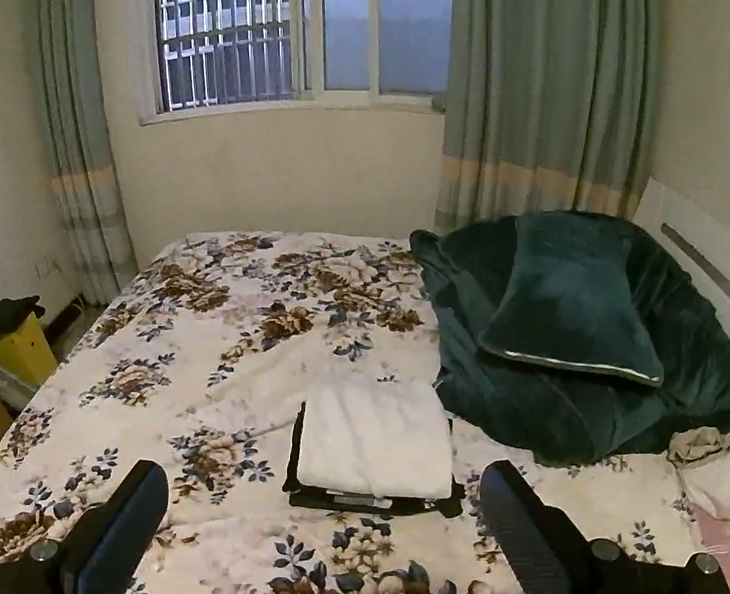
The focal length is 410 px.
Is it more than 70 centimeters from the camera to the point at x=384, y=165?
yes
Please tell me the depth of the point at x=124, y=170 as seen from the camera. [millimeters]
1736 millimeters
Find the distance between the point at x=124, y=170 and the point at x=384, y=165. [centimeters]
127.2 centimeters
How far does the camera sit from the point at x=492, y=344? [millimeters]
798 millimeters
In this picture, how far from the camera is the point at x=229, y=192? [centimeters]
175.8 centimeters
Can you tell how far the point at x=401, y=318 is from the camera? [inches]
43.1 inches
